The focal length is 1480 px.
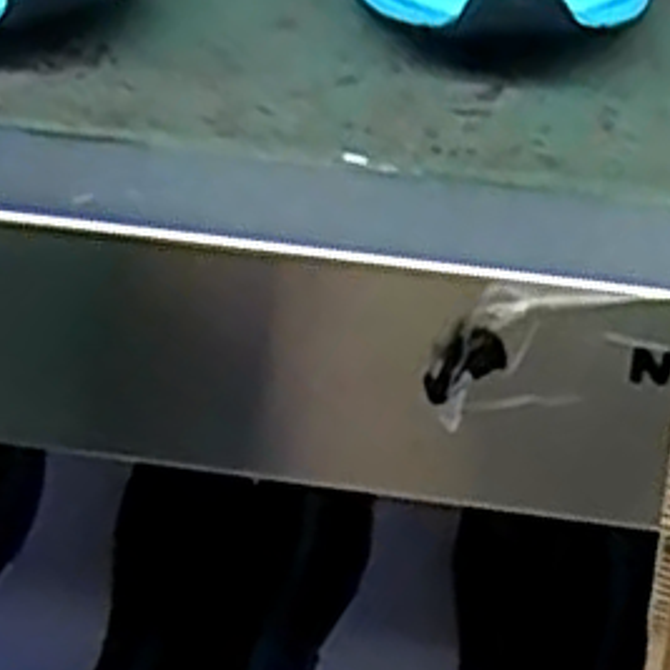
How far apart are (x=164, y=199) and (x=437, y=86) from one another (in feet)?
0.33

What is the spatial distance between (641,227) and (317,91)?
0.375 ft

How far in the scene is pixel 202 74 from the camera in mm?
466

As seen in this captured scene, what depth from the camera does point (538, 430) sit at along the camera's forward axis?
88.3 cm

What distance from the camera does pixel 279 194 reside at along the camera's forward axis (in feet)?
1.35

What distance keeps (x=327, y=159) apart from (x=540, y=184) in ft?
0.20

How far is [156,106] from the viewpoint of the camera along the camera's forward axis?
1.488 feet

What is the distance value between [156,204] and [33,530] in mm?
493

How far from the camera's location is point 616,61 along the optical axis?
1.523 feet

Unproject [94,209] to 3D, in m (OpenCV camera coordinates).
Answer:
(-0.065, -0.034, 0.407)

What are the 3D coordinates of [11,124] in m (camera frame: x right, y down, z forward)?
(-0.096, -0.063, 0.447)

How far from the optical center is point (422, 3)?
1.469 ft

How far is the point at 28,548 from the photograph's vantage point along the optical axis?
859 millimetres

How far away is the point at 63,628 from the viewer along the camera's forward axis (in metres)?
0.85

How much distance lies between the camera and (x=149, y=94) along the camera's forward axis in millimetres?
459

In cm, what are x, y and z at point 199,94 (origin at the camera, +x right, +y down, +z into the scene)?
(-4.2, -7.4, 45.9)

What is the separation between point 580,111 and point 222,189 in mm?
113
